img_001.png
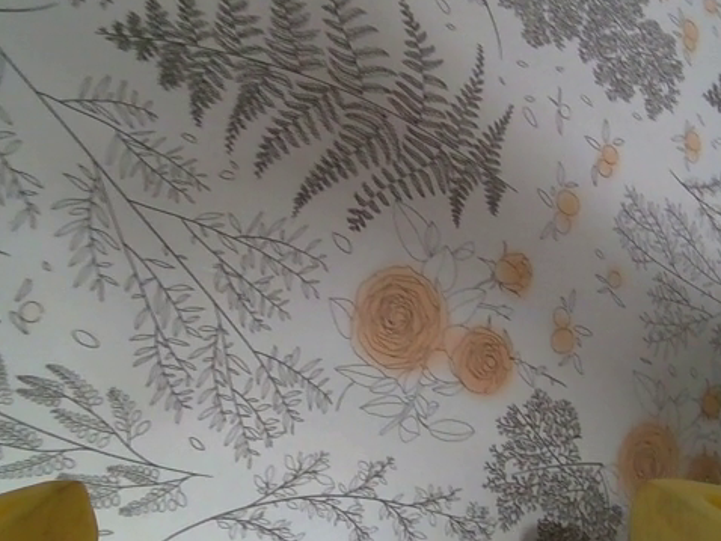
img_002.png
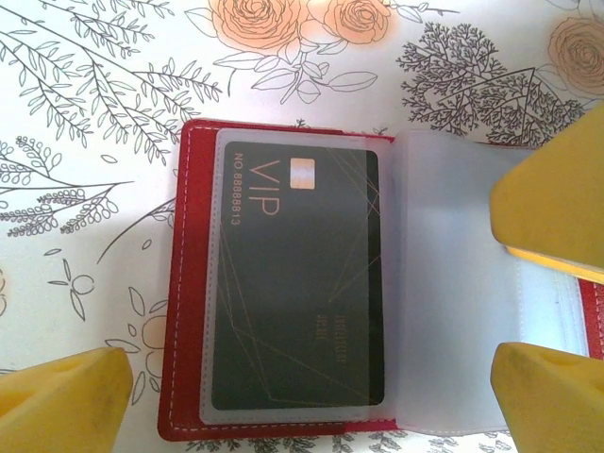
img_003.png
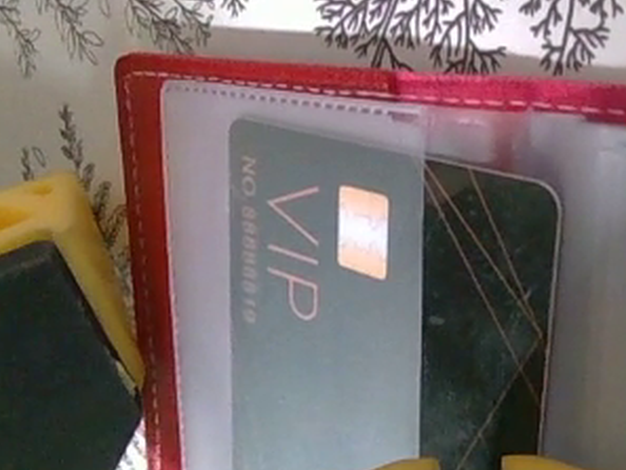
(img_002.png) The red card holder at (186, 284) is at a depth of 4.7 inches.
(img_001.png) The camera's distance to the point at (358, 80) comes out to 8.8 inches.
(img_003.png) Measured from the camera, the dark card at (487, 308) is 3.9 inches away.
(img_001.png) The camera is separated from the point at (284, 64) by 8.3 inches.
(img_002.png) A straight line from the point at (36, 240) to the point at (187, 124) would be 2.5 inches long.
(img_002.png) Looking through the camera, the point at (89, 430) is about 3.1 inches away.
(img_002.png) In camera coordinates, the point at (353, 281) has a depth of 4.8 inches.
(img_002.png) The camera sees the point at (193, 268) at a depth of 4.8 inches.
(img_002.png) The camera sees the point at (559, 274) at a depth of 5.2 inches.
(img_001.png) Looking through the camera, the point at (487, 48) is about 9.8 inches away.
